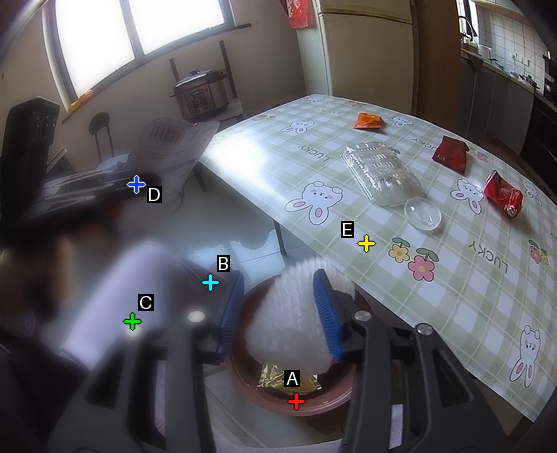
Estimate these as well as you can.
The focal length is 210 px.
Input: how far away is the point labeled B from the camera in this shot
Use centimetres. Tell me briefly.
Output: 58.8 cm.
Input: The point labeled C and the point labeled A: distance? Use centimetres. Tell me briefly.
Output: I get 31.1 cm.
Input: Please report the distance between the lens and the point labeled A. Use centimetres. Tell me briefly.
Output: Looks like 28.6 cm.
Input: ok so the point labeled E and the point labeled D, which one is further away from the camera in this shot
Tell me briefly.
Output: It's the point labeled E.
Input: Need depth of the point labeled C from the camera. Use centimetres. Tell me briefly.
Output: 25.5 cm or so.
